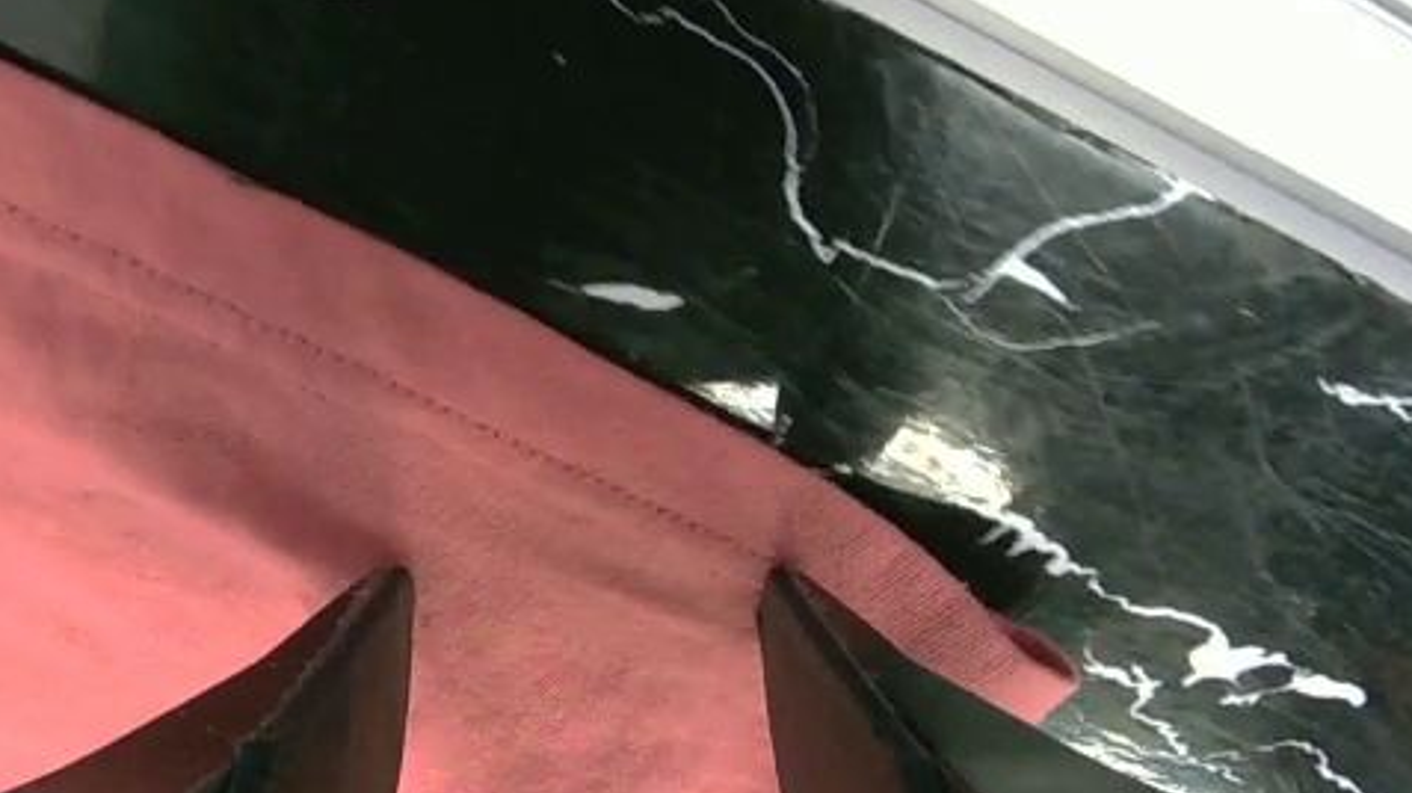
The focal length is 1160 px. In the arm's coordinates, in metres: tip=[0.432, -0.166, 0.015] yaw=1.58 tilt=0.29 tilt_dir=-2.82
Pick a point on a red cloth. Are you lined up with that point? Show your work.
Red cloth: at (31, 415)
Going straight down, the gripper lands at: (587, 582)
Gap right in the image ≈ -0.069 m
Gap up in the image ≈ 0.024 m
Image right, in the arm's axes = (cos(yaw), sin(yaw)) = (cos(1.58), sin(1.58)) = (-0.009, 1.000)
Image up, in the arm's axes = (-sin(yaw), cos(yaw)) = (-1.000, -0.009)
Move = gap right × image right + gap up × image up = -0.069 × (-0.009, 1.000) + 0.024 × (-1.000, -0.009) = (-0.023, -0.069) m
New position = tip + move = (0.432, -0.166) + (-0.023, -0.069) = (0.409, -0.235) m
Length of the move = √((-0.023)² + (-0.069)²) = 0.073 m
Lined up (within 0.02 m)? 0.073 ≥ 0.02, so no
